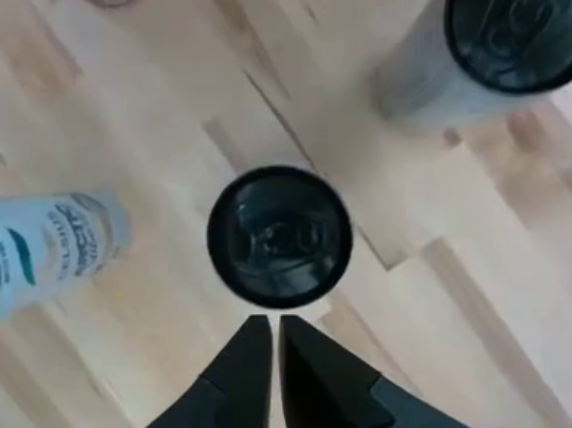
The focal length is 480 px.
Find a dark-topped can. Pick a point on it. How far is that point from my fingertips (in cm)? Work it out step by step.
Where the fingertips would meet: pixel (282, 338), depth ≈ 10.9 cm
Dark-topped can: pixel (280, 239), depth ≈ 18.0 cm
Forward = object depth - fingertip depth = 18.0 - 10.9 = 7.1 cm
Right of the fingertips ≈ 0.6 cm
Down from the fingertips ≈ -2.5 cm
Total distance = √(forward² + right² + down²) = √(7.1² + 0.6² + (-2.5)²) = 7.6 cm
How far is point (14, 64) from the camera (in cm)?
33.7
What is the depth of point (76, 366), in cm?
36.8
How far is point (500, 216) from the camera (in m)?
0.313
